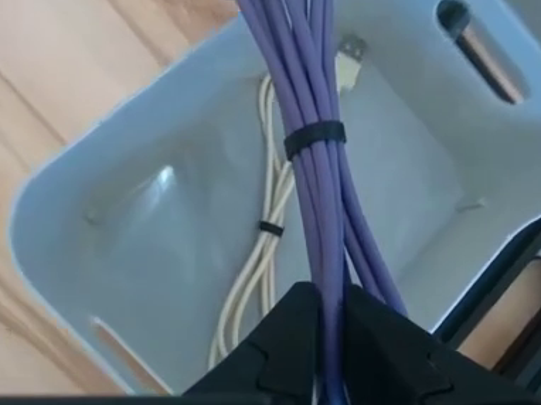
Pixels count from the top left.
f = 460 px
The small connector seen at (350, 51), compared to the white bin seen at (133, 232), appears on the right side in the image.
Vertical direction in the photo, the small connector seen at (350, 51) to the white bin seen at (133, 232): down.
